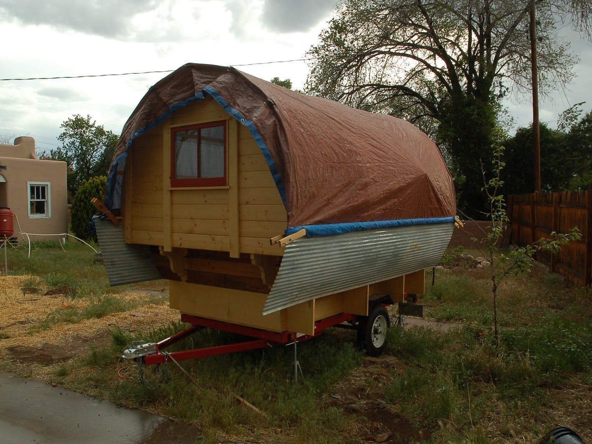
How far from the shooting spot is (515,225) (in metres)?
18.6

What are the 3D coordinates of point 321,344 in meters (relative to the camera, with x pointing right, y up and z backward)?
(0.33, -1.61, -6.58)

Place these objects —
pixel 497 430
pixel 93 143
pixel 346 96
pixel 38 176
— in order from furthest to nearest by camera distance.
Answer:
1. pixel 93 143
2. pixel 346 96
3. pixel 38 176
4. pixel 497 430

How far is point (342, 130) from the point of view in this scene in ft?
18.6

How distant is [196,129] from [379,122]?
2.78 metres

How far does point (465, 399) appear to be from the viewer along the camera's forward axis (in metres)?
4.95

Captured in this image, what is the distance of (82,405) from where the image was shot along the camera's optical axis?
16.4ft

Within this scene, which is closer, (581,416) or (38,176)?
(581,416)

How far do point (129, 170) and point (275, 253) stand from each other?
2.45 meters

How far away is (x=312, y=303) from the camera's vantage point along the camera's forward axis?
16.7 feet

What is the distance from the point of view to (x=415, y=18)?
77.2 ft

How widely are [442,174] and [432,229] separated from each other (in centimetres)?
114

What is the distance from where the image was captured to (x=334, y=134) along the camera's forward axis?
5.42m

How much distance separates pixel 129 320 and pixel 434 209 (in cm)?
518

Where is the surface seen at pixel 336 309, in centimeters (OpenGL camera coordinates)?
(48, -103, -595)

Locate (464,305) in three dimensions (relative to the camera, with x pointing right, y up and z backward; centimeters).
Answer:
(303, -150, -911)

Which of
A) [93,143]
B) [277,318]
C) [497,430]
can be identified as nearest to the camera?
[497,430]

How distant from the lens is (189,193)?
5551 millimetres

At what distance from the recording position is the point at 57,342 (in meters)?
7.10

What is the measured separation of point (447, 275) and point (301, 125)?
27.6 feet

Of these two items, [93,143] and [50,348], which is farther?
[93,143]

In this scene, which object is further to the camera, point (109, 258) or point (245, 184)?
point (109, 258)

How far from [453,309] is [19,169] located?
16.9m
